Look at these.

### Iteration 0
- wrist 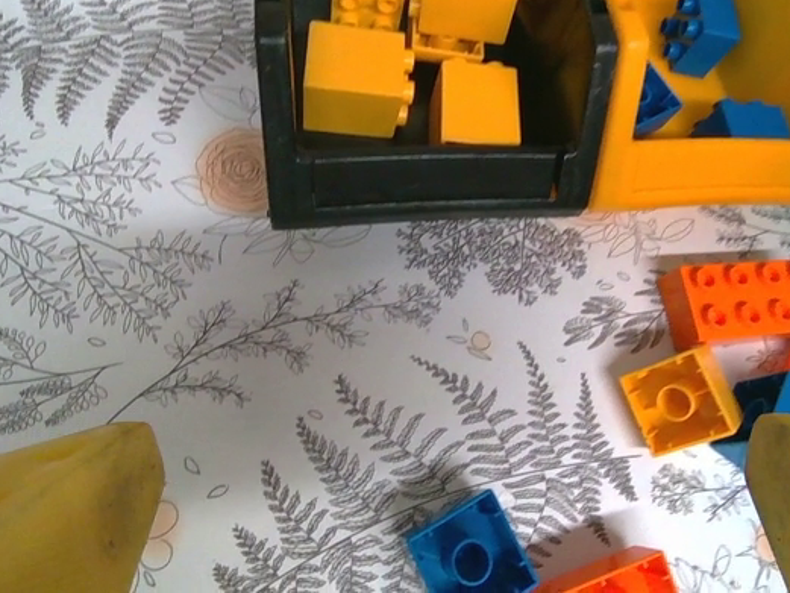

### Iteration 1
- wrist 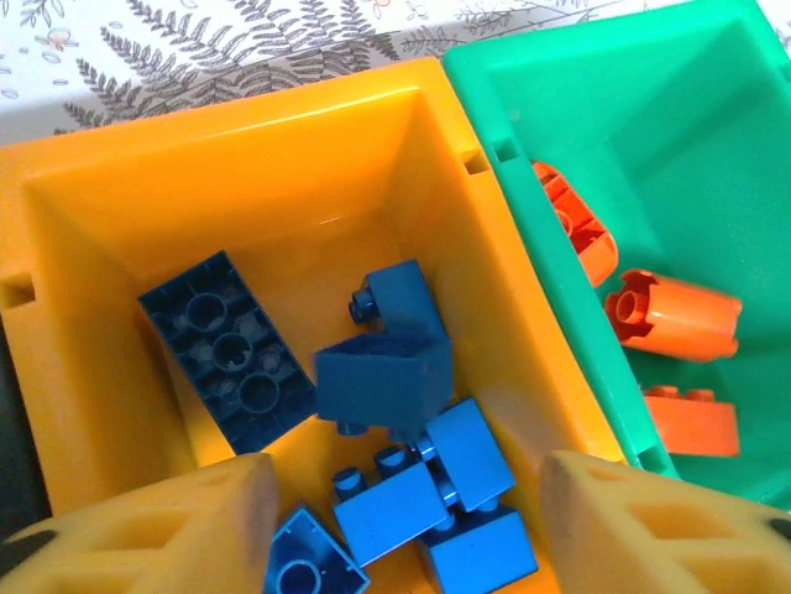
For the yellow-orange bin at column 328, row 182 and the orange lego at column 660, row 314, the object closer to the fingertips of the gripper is the yellow-orange bin.
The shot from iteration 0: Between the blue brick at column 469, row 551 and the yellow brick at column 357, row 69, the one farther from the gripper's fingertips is the yellow brick.
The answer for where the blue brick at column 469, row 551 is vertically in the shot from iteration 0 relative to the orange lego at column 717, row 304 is down.
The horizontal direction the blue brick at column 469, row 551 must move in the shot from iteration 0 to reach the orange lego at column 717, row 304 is right.
